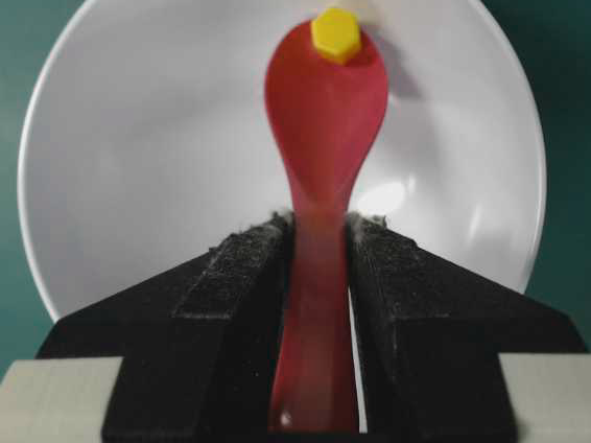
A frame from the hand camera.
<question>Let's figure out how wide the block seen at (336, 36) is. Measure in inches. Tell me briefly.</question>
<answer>Around 0.6 in across.</answer>
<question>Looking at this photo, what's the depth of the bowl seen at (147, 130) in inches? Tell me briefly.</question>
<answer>The depth is 8.9 in.</answer>
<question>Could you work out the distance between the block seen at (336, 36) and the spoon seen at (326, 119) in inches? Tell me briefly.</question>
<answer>Best guess: 1.1 in.</answer>
